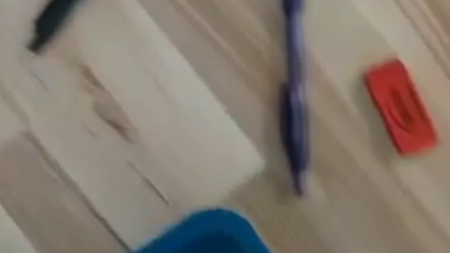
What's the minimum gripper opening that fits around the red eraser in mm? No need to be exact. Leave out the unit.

22

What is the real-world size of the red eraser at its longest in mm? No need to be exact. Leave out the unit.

49

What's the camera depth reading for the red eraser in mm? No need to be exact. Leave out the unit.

281

